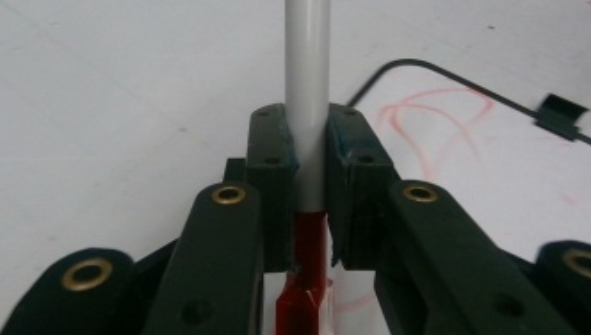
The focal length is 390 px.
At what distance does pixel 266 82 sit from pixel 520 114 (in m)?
0.11

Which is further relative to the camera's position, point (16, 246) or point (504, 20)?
point (504, 20)

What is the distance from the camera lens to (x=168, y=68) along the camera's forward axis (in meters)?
0.17

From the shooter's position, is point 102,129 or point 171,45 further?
point 171,45

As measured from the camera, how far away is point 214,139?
0.500 ft

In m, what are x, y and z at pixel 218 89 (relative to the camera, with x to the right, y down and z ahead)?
(-0.034, -0.034, 0.167)

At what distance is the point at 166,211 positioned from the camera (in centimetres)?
13.4

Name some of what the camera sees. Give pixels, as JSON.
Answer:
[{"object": "marker", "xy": [307, 63]}]

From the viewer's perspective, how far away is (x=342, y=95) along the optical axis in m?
0.17

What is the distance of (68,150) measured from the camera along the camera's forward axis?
14.5 cm

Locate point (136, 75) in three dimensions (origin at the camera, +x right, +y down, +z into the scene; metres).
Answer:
(-0.071, -0.041, 0.169)

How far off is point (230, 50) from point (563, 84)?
0.513 ft

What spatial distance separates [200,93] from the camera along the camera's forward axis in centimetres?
16.5

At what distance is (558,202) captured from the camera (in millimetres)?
142

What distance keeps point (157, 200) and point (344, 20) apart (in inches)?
5.17

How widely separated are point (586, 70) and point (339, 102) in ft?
0.41

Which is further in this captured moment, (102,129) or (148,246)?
(102,129)

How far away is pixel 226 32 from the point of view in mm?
188
